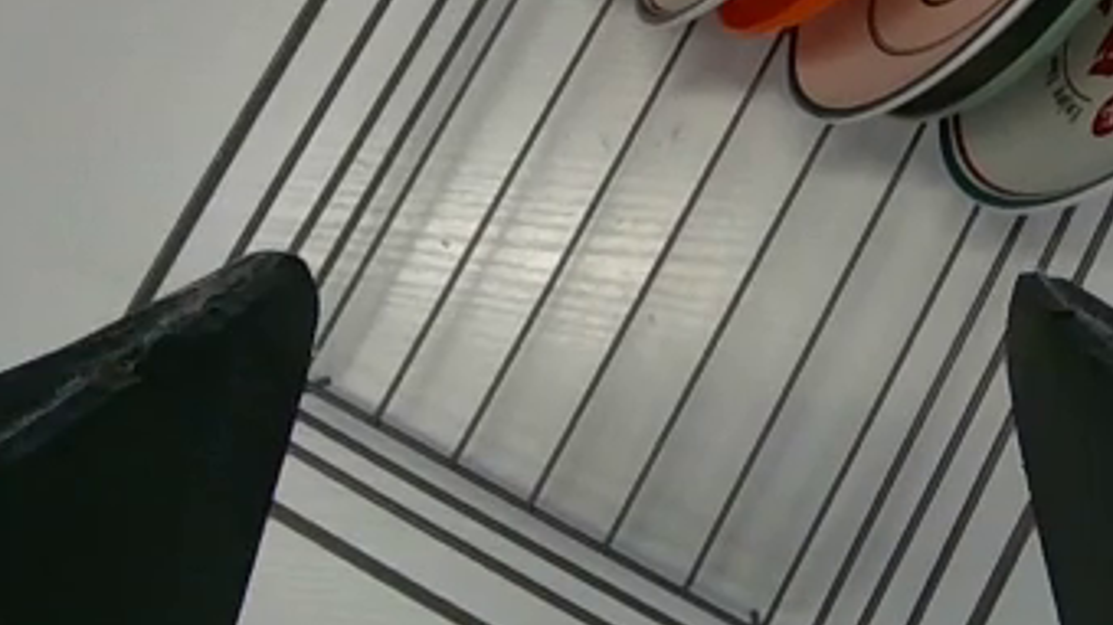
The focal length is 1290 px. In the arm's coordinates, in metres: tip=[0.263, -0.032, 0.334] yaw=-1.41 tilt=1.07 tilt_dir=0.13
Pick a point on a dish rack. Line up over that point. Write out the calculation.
Dish rack: pixel (656, 407)
Going straight down, the gripper lands at: (644, 360)
Gap right in the image ≈ 0.004 m
Gap up in the image ≈ -0.017 m
Image right, in the arm's axes = (cos(yaw), sin(yaw)) = (cos(-1.41), sin(-1.41)) = (0.160, -0.987)
Image up, in the arm's axes = (-sin(yaw), cos(yaw)) = (0.987, 0.160)
Move = gap right × image right + gap up × image up = 0.004 × (0.160, -0.987) + (-0.017) × (0.987, 0.160) = (-0.016, -0.007) m
Target = tip + move = (0.263, -0.032) + (-0.016, -0.007) = (0.247, -0.039) m
Length of the move = √((-0.016)² + (-0.007)²) = 0.017 m
Lined up before the move (within 0.02 m)? 0.017 < 0.02, so yes
